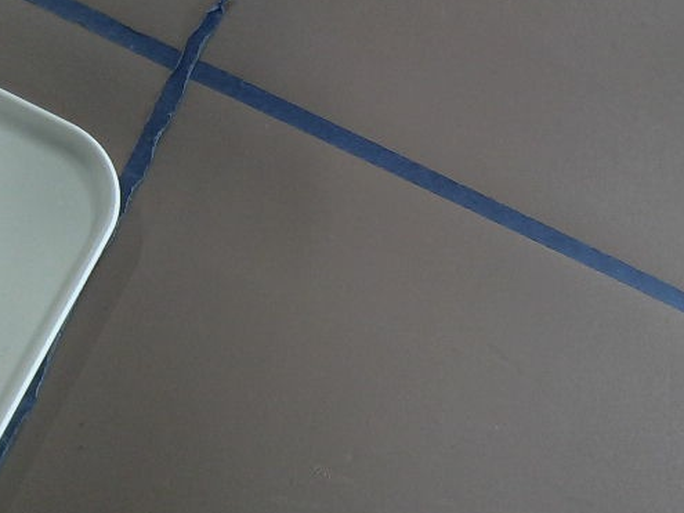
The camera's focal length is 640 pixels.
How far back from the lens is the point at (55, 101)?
The point at (55, 101) sits about 29.3cm away.
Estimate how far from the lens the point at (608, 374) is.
I'd estimate 31.6cm.
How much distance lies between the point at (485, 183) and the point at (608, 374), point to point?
The distance is about 11.5cm.
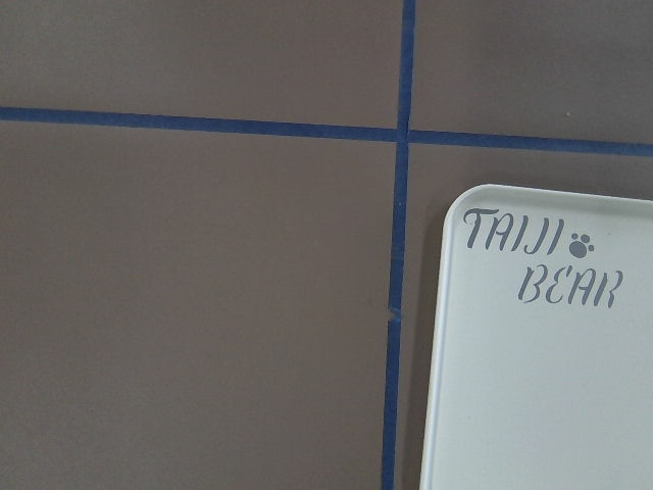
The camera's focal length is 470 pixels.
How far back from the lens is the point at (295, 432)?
The point at (295, 432) sits about 35.8cm away.
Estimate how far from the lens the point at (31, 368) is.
I'd estimate 35.0cm.
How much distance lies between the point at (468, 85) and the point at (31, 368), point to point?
The distance is about 39.1cm.
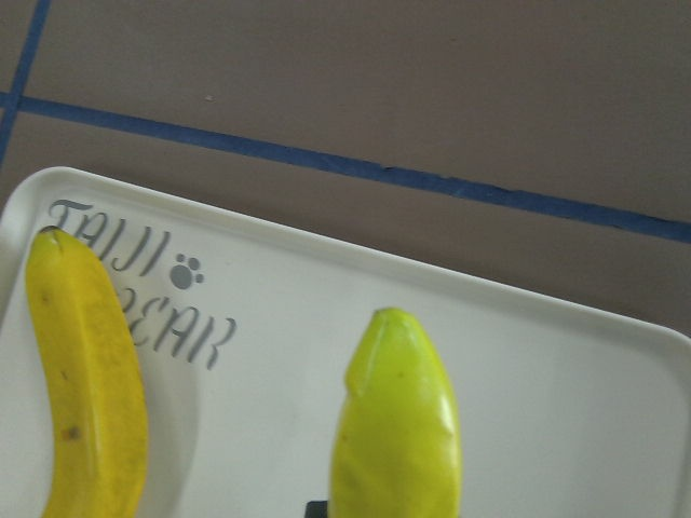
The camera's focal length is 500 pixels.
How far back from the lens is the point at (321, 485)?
The point at (321, 485) sits about 22.8cm away.
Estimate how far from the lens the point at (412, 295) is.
I'd estimate 23.1cm.
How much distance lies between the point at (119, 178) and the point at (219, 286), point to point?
The distance is about 8.5cm.
